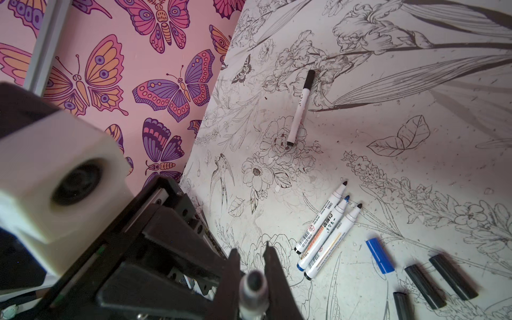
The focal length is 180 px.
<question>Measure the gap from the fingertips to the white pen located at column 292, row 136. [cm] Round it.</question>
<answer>26 cm</answer>
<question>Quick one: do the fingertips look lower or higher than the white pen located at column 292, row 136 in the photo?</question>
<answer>lower</answer>
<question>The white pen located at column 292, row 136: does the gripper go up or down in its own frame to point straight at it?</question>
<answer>down</answer>
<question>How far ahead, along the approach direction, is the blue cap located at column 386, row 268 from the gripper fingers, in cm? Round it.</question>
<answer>6 cm</answer>
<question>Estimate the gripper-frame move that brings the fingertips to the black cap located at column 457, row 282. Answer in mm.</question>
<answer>193 mm to the right; 86 mm down; 36 mm forward</answer>
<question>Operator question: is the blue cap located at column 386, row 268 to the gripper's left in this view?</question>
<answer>no</answer>
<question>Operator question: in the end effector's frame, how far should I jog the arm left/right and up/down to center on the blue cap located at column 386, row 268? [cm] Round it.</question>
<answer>15 cm to the right; 11 cm down</answer>
